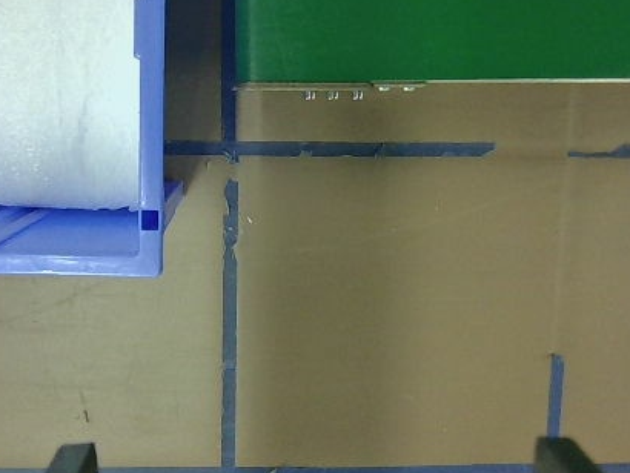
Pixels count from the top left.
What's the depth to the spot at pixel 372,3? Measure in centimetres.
41.6 centimetres
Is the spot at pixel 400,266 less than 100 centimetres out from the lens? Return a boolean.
True
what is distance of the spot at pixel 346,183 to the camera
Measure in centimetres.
50.4 centimetres
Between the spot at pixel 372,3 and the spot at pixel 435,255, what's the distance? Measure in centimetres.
19.1 centimetres
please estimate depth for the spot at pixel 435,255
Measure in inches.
20.6 inches
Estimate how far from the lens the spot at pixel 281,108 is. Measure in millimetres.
488 millimetres
